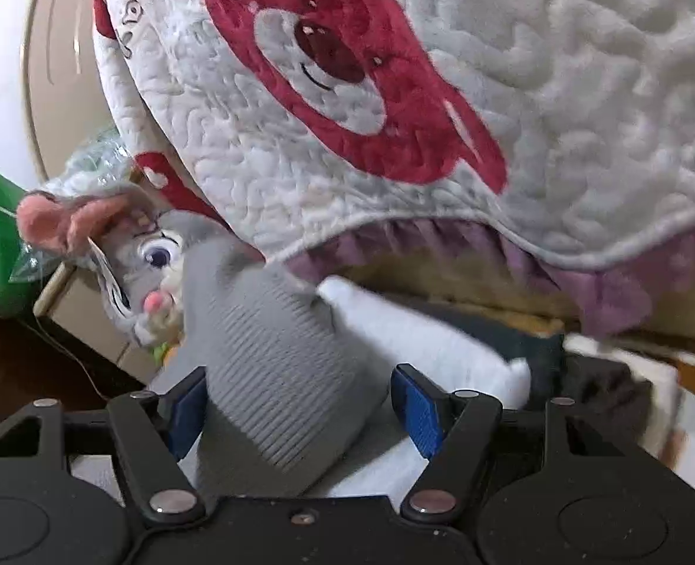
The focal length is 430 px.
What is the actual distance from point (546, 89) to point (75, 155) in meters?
0.77

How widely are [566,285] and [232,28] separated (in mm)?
280

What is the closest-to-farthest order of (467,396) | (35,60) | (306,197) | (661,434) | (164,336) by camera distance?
1. (467,396)
2. (661,434)
3. (306,197)
4. (164,336)
5. (35,60)

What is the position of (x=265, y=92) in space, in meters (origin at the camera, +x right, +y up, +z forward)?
(-0.064, 0.155, 0.332)

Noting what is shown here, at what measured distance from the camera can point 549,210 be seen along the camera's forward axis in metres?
0.20

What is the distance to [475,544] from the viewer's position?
5.1 centimetres

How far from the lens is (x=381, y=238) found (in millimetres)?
425

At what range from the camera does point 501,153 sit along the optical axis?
188 mm

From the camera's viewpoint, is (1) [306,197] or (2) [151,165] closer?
(1) [306,197]

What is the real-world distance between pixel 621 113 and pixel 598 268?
82mm

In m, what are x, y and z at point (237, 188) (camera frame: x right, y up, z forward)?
(-0.114, 0.099, 0.445)

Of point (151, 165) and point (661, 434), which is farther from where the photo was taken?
point (151, 165)

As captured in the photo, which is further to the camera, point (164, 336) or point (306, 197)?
point (164, 336)

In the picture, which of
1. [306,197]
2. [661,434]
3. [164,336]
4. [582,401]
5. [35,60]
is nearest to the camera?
[582,401]

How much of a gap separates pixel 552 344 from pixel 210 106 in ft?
1.31

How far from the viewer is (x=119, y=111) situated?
50.4 centimetres

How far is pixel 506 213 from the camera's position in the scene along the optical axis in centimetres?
22.1

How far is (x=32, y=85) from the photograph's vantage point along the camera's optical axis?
72.3cm

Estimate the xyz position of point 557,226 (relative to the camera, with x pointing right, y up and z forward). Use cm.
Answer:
(10.4, 2.7, 19.9)

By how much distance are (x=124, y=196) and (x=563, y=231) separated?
524mm

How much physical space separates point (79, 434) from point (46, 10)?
111.4 cm

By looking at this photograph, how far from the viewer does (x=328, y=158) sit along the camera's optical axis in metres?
0.37

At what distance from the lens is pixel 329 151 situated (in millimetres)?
353
